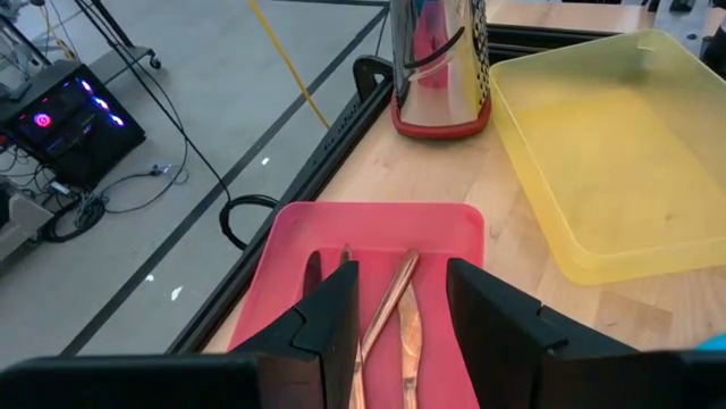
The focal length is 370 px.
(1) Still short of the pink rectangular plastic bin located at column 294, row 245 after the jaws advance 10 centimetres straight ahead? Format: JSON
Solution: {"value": true}
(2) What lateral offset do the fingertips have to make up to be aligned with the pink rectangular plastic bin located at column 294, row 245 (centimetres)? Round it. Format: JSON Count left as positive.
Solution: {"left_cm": 8}
